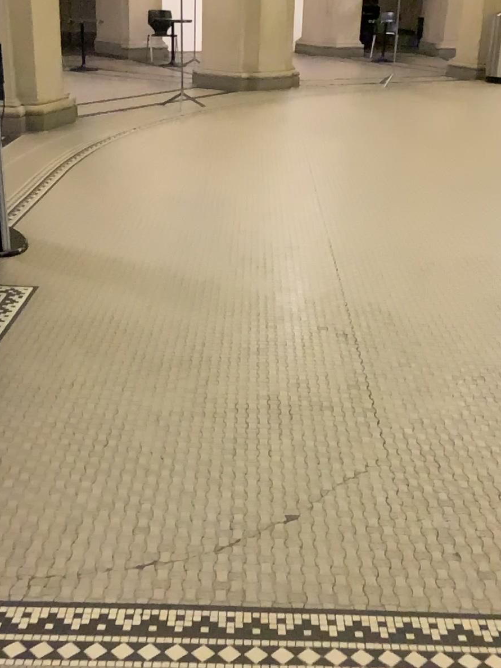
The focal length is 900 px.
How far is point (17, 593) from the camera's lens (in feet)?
7.33

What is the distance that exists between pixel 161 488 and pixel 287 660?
2.70 ft

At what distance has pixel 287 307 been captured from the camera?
4.27 meters

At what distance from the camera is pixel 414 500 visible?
8.89 feet

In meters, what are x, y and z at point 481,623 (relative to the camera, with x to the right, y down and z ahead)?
(0.57, 0.72, 2.18)

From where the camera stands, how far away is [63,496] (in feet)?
8.73

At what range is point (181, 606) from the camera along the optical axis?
7.25 feet

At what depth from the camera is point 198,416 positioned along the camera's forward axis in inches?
125

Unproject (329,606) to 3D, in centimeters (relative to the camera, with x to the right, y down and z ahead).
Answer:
(20, 69, 223)

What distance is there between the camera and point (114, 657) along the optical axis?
2.04 m

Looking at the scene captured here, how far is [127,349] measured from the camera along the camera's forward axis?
12.3 ft

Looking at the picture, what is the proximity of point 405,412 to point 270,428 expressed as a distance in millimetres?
527

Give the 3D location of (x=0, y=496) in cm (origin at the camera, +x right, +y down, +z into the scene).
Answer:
(-74, 48, 265)

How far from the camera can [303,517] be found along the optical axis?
2.60 m
